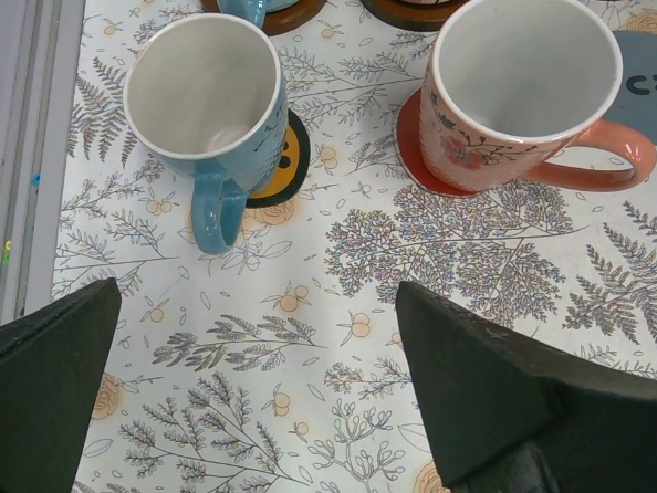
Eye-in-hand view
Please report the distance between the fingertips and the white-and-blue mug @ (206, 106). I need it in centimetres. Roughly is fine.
20 centimetres

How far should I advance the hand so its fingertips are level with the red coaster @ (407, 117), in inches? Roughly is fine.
7 inches

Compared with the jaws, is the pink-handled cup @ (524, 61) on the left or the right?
Right

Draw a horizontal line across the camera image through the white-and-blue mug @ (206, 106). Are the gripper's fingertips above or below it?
Below

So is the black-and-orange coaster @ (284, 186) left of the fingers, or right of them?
Right

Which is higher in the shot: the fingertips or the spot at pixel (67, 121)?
The spot at pixel (67, 121)

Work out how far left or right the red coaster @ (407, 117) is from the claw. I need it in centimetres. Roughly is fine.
10 centimetres to the right

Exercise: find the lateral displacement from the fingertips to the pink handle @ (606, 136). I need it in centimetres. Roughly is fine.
16 centimetres to the right

